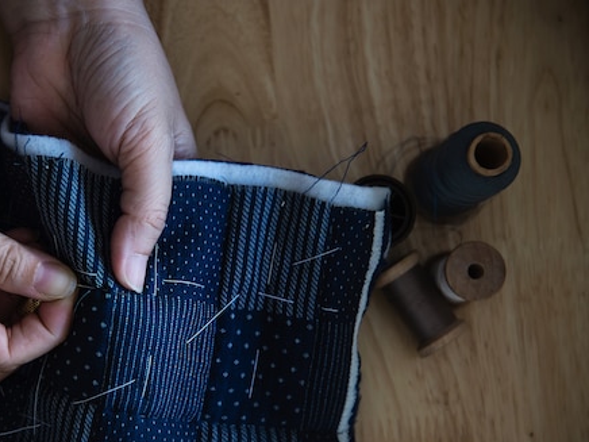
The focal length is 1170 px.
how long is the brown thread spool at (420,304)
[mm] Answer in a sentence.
The actual length of the brown thread spool at (420,304) is close to 42 mm.

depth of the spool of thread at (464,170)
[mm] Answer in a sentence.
The spool of thread at (464,170) has a depth from the camera of 496 mm.

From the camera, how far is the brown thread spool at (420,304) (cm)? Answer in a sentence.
The z-distance from the camera to the brown thread spool at (420,304) is 52 cm.

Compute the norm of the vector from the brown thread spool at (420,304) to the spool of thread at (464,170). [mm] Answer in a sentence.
The distance separating the brown thread spool at (420,304) and the spool of thread at (464,170) is roughly 63 mm.

